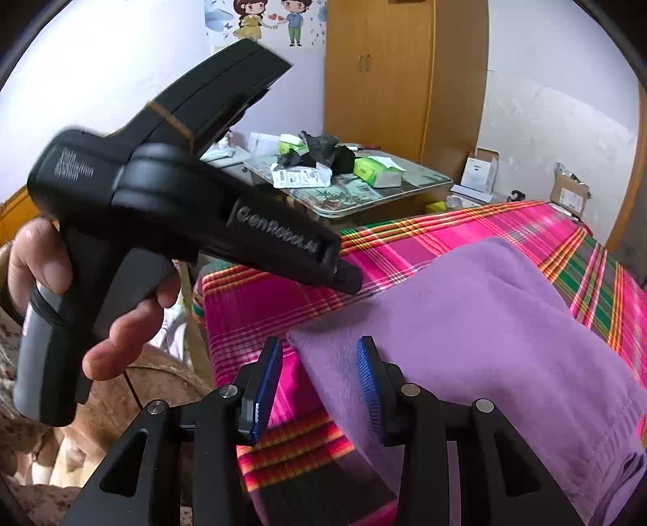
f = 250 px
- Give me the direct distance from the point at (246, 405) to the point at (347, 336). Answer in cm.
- ~7.7 cm
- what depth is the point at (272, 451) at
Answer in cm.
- It's roughly 10.4 cm from the lens.
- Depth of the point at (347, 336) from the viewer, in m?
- I'd say 0.138 m.
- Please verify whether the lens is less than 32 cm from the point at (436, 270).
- Yes.
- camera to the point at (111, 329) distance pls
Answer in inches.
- Roughly 2.9 in from the viewpoint.
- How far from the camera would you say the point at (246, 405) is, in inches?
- It's about 2.8 in away.
